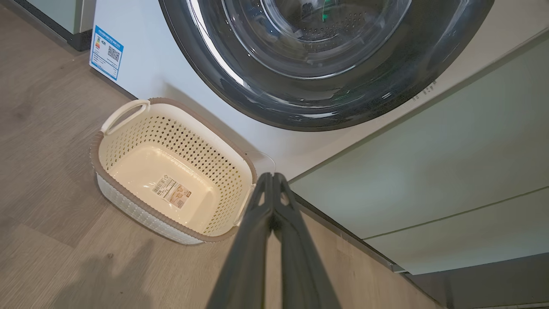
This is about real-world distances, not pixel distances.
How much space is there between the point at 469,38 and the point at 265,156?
453 mm

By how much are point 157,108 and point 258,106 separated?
0.210 metres

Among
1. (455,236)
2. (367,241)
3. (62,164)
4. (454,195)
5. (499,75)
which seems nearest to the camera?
(499,75)

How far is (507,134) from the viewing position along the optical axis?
396mm

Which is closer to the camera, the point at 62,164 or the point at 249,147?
the point at 62,164

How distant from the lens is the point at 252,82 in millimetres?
406

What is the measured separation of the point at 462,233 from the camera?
65.6 centimetres

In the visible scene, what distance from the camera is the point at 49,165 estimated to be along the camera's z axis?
38.1 cm

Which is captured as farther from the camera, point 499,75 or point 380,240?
point 380,240

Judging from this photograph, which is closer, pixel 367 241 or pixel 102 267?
pixel 102 267

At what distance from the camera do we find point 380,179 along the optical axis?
1.815 feet

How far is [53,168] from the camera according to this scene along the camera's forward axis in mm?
383

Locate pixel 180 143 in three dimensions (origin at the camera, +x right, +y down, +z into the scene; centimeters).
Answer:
(-23.0, -1.3, 52.1)

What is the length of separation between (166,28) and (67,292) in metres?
0.481

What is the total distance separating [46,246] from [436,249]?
3.518ft

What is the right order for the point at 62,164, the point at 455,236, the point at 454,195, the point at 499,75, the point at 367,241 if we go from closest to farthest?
1. the point at 499,75
2. the point at 62,164
3. the point at 454,195
4. the point at 455,236
5. the point at 367,241

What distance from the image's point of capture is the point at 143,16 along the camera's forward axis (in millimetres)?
382

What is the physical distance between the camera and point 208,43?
14.71 inches

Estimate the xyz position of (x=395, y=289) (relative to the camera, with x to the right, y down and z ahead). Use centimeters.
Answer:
(53.5, 61.6, 90.8)

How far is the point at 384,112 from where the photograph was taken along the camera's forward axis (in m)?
0.371

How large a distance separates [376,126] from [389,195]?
254 millimetres

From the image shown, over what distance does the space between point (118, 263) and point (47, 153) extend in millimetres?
250

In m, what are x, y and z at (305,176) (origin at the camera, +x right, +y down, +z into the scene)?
(0.089, 0.077, 0.603)
